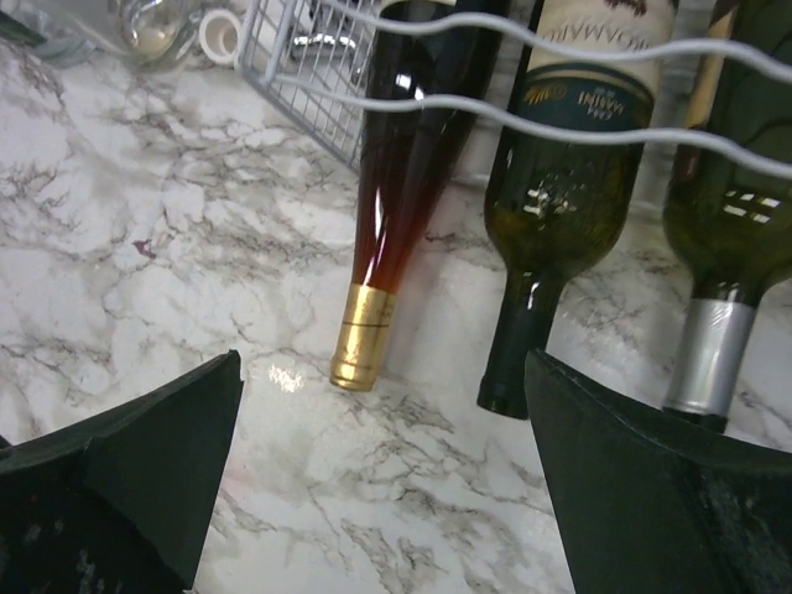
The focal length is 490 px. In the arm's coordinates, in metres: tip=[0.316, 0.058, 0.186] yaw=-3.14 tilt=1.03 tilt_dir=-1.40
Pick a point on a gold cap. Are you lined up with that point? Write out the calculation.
Gold cap: at (355, 361)
Spot straight below the gripper: (465, 364)
Offset right in the picture ≈ -0.058 m
Offset up in the picture ≈ 0.002 m
Picture right, in the arm's axes = (cos(yaw), sin(yaw)) = (cos(-3.14), sin(-3.14)) = (-1.000, -0.002)
Picture up, in the arm's axes = (-sin(yaw), cos(yaw)) = (0.002, -1.000)
Move = offset right × picture right + offset up × picture up = -0.058 × (-1.000, -0.002) + 0.002 × (0.002, -1.000) = (0.058, -0.002) m
Target = tip + move = (0.316, 0.058) + (0.058, -0.002) = (0.374, 0.056) m
Length of the move = √(0.058² + (-0.002)²) = 0.058 m
Lined up (within 0.02 m)? 0.058 ≥ 0.02, so no
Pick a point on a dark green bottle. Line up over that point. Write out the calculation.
Dark green bottle: at (557, 203)
Spot straight below the gripper: (465, 364)
Offset right in the picture ≈ 0.059 m
Offset up in the picture ≈ 0.077 m
Picture right, in the arm's axes = (cos(yaw), sin(yaw)) = (cos(-3.14), sin(-3.14)) = (-1.000, -0.002)
Picture up, in the arm's axes = (-sin(yaw), cos(yaw)) = (0.002, -1.000)
Move = offset right × picture right + offset up × picture up = 0.059 × (-1.000, -0.002) + 0.077 × (0.002, -1.000) = (-0.059, -0.077) m
Target = tip + move = (0.316, 0.058) + (-0.059, -0.077) = (0.257, -0.019) m
Length of the move = √((-0.059)² + (-0.077)²) = 0.097 m
Lined up already (within 0.02 m)? 0.097 ≥ 0.02, so no
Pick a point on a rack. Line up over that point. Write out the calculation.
Rack: at (303, 55)
Spot straight below the gripper: (465, 364)
Offset right in the picture ≈ -0.107 m
Offset up in the picture ≈ 0.225 m
Picture right, in the arm's axes = (cos(yaw), sin(yaw)) = (cos(-3.14), sin(-3.14)) = (-1.000, -0.002)
Picture up, in the arm's axes = (-sin(yaw), cos(yaw)) = (0.002, -1.000)
Move = offset right × picture right + offset up × picture up = -0.107 × (-1.000, -0.002) + 0.225 × (0.002, -1.000) = (0.107, -0.225) m
Target = tip + move = (0.316, 0.058) + (0.107, -0.225) = (0.423, -0.167) m
Length of the move = √(0.107² + (-0.225)²) = 0.249 m
Lined up already (within 0.02 m)? 0.249 ≥ 0.02, so no
